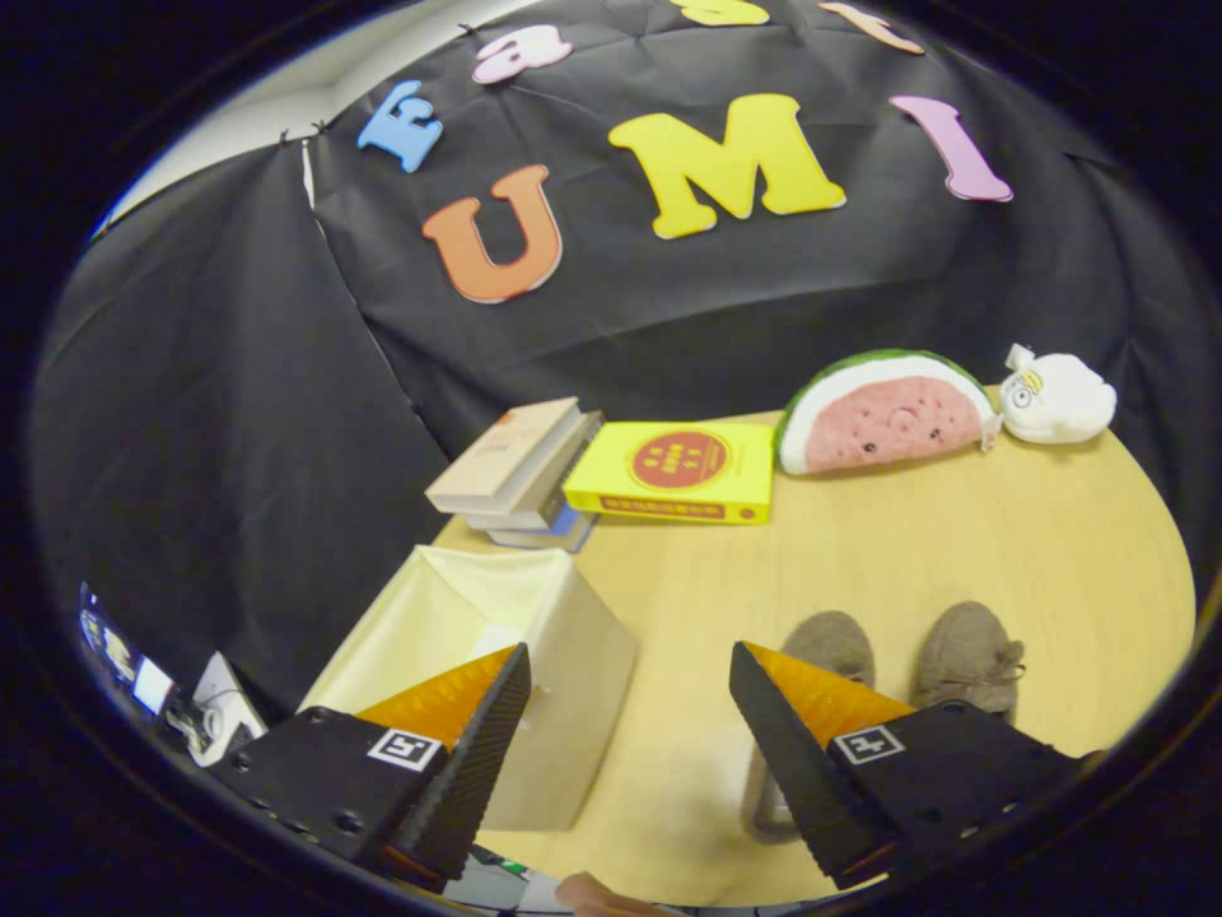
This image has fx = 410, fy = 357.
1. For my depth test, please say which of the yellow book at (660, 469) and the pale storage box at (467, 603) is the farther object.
That's the yellow book.
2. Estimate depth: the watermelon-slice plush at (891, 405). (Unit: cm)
I'd estimate 42.2cm.
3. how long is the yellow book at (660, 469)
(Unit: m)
Looks like 0.255m.
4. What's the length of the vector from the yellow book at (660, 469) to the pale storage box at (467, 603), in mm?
Close to 297mm.
